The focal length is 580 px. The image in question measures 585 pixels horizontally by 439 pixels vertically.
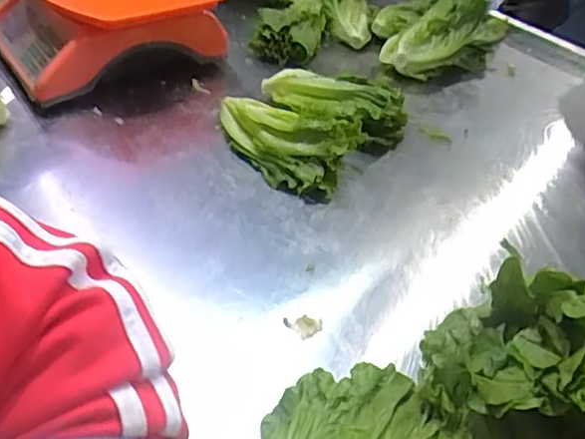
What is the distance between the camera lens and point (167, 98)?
2.823 ft

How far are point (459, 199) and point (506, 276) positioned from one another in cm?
34.8

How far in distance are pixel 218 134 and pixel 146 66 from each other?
194mm

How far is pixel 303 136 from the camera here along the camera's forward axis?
69.7 cm

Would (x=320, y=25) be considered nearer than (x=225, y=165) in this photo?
No

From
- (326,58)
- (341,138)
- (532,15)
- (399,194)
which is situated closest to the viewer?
(341,138)

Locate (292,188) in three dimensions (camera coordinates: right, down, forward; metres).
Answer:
(0.000, -0.038, 0.703)

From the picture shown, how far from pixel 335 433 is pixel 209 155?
41.7cm

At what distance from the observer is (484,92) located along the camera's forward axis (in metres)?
0.962

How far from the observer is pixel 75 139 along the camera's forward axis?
0.754 m

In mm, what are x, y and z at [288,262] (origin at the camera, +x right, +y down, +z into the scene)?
(-4, 46, 616)

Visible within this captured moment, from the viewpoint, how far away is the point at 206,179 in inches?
27.86

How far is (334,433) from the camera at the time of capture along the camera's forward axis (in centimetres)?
41.5

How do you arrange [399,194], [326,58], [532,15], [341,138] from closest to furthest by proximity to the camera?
[341,138] < [399,194] < [326,58] < [532,15]

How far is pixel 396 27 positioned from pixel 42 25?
0.559 metres

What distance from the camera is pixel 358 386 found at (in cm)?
45.6

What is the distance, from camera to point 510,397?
35.4 centimetres

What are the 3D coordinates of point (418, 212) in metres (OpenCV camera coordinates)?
(0.153, -0.009, 0.721)

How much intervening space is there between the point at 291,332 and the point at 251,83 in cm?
46.7

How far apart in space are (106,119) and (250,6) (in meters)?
0.451

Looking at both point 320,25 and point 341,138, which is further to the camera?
point 320,25

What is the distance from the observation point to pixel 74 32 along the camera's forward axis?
2.590 feet

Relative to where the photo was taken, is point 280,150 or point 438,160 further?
point 438,160
